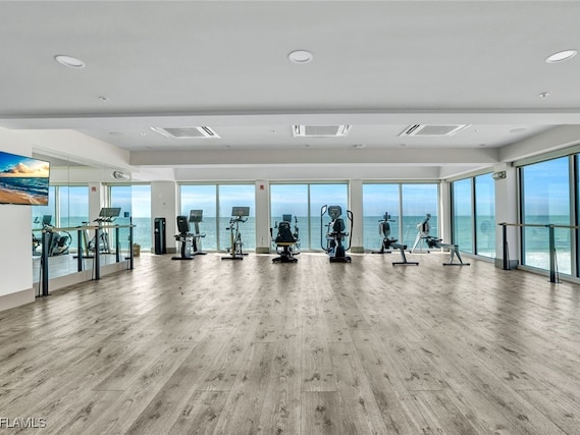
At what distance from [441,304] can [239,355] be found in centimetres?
290

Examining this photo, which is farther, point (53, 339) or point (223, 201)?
point (223, 201)

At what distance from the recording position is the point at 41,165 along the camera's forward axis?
507cm

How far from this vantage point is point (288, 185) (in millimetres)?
10790

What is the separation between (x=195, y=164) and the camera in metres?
7.85

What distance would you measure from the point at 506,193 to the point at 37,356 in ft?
28.0

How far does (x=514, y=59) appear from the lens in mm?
2742

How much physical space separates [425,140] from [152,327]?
19.8ft

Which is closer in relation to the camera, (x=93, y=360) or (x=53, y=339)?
(x=93, y=360)

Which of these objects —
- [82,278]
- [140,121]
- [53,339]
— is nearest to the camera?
[53,339]

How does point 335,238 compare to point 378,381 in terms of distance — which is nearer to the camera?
point 378,381

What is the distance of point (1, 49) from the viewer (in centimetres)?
265

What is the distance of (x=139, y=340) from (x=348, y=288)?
127 inches

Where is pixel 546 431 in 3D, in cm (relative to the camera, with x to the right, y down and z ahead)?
(141, 117, 172)

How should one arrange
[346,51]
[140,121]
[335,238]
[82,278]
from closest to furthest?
[346,51] → [140,121] → [82,278] → [335,238]

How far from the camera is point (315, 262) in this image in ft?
28.2

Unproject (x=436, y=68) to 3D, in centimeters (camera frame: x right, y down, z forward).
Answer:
(135, -137, 293)

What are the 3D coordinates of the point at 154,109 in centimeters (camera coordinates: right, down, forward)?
(-167, -134, 408)

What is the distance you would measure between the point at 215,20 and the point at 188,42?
0.38 m

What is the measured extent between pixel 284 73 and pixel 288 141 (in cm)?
373

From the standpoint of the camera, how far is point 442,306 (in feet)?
13.8

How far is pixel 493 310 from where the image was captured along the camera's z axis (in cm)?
398

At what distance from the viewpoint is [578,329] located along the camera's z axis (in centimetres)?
325
